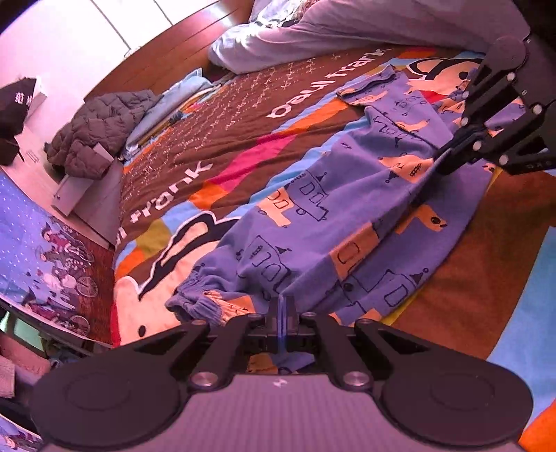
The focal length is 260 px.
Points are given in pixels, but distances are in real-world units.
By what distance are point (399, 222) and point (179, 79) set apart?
1799 mm

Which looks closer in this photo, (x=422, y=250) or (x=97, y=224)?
(x=422, y=250)

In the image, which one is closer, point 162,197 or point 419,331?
point 419,331

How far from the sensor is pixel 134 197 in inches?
23.19

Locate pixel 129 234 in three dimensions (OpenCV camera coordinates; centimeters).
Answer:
(-30.9, -1.3, 46.0)

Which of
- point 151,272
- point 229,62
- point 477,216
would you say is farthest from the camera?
point 229,62

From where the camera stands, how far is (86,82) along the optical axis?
1.146 m

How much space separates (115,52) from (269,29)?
1.222m

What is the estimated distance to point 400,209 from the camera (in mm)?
190

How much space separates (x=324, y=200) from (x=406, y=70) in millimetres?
415

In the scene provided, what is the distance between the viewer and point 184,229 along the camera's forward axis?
0.381 metres

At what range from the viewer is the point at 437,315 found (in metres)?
0.142

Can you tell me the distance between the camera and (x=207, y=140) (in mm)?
631

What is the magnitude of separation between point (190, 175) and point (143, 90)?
1.391 metres

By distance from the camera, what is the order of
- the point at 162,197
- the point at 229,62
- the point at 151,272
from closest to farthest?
1. the point at 151,272
2. the point at 162,197
3. the point at 229,62

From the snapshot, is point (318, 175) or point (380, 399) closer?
point (380, 399)

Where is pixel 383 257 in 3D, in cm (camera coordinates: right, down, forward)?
(7.7, 1.3, 18.4)

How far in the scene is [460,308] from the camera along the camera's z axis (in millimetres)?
136

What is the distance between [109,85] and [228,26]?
0.940 m

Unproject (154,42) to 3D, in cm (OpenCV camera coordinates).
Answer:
(-86.8, -135.7, 121.3)

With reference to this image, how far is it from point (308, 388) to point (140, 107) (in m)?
1.619

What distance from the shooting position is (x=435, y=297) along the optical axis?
0.151 metres

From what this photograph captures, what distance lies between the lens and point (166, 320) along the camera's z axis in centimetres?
25.0
